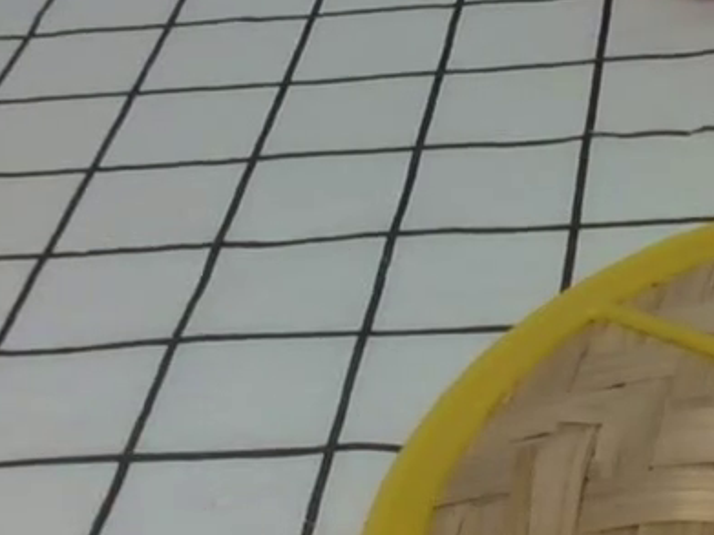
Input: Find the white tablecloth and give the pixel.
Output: (17, 282)
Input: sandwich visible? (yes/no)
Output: No.
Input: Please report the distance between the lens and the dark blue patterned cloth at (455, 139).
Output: I don't see the dark blue patterned cloth anywhere in the frame.
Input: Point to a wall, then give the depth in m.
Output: This photo doesn't show any wall.
